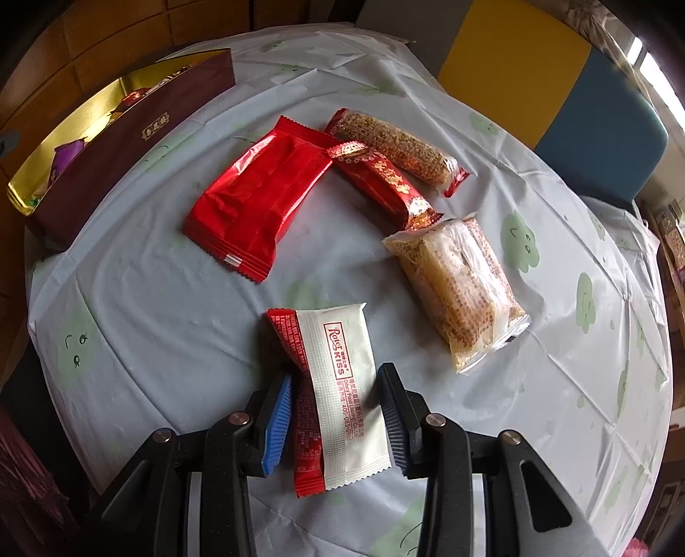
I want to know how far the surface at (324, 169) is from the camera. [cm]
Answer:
It's 15.0 cm away.
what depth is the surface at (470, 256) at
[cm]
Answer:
Maybe 13.2 cm.
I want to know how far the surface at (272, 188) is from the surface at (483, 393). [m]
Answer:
About 0.168 m.
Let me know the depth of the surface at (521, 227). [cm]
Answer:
It's about 17.8 cm away.
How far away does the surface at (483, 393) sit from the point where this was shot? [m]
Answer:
It's 0.126 m away.
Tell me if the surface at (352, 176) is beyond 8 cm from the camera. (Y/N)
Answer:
Y
